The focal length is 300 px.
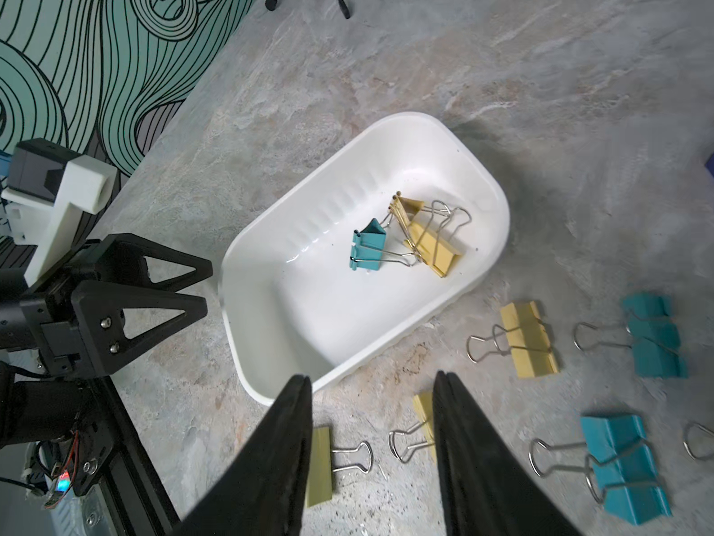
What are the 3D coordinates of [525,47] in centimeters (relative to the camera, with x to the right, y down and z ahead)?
(18.3, -22.4, 32.0)

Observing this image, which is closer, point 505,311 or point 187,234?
point 505,311

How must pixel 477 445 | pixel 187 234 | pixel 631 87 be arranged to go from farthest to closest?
pixel 187 234
pixel 631 87
pixel 477 445

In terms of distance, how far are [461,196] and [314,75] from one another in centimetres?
32.4

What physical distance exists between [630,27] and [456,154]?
0.750ft

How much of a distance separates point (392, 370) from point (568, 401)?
0.421 feet

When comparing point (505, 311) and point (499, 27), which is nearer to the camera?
point (505, 311)

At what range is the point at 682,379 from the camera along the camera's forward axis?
0.18 metres

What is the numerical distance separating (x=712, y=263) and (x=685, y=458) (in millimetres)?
122

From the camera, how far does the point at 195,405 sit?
0.34m

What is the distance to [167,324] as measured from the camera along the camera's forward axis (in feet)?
0.81

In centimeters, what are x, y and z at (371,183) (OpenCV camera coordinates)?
(1.6, -8.0, 30.5)

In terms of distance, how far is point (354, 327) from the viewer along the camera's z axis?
0.29m

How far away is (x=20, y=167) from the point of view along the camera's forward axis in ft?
0.64

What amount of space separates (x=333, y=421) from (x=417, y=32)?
451 millimetres

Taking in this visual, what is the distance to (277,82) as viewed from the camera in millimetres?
490

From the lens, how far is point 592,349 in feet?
0.69

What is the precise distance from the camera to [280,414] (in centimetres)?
7.5

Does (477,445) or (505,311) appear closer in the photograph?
(477,445)

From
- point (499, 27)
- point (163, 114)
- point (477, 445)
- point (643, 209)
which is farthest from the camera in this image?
point (163, 114)

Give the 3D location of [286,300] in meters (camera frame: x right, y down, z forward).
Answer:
(-0.076, 0.033, 0.332)

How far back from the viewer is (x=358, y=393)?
0.27m

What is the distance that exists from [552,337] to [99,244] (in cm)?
35.1
